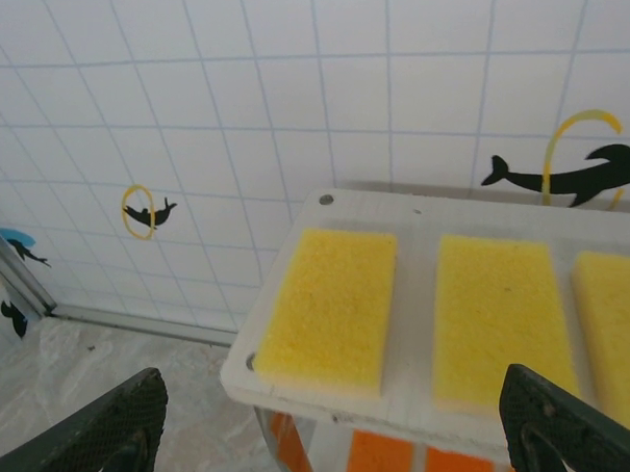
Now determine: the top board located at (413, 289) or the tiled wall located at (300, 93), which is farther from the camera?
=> tiled wall
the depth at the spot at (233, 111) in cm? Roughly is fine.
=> 43
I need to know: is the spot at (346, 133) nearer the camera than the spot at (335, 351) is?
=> no
